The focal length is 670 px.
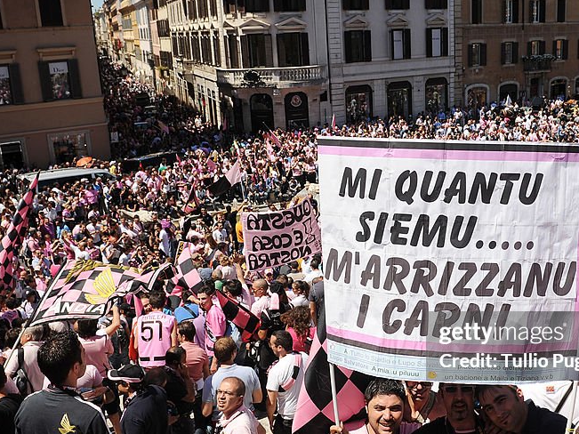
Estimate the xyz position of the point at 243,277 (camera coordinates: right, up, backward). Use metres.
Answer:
(-0.66, -0.86, -9.65)

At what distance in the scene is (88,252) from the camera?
12478 mm

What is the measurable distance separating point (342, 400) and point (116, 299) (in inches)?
164

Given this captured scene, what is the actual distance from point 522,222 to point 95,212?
18.0m

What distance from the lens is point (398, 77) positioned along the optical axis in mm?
39292

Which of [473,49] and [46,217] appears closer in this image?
[46,217]

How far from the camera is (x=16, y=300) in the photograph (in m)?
9.50

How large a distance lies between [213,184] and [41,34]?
14.2 m

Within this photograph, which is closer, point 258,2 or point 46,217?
point 46,217

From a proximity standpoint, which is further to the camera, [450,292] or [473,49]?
[473,49]

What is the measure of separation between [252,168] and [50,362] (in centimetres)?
1983

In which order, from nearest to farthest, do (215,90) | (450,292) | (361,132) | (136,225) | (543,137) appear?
(450,292) < (136,225) < (543,137) < (361,132) < (215,90)

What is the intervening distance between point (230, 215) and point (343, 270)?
40.5 feet

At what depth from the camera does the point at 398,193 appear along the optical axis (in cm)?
312

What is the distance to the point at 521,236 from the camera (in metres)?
2.97

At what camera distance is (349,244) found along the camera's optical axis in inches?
128

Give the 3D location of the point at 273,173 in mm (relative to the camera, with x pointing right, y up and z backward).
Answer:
(-548, 1516, -23886)

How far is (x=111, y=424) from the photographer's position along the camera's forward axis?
6349 mm

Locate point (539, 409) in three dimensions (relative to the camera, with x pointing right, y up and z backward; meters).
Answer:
(1.29, -0.99, -3.34)

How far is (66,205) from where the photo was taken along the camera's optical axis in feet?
64.1

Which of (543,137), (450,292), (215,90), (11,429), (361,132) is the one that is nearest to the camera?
(450,292)

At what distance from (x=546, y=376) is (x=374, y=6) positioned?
37.4m

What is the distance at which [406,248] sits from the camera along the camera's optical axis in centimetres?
314
